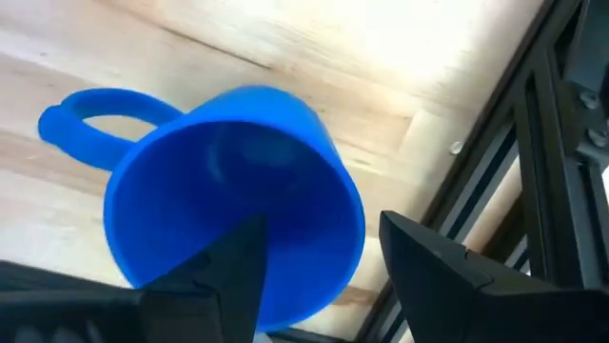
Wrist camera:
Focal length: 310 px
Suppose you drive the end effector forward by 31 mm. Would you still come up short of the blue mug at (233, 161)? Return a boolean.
True
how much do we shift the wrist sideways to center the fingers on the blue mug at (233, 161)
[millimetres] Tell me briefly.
Probably 51 mm left.
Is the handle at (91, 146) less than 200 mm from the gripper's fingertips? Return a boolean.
True
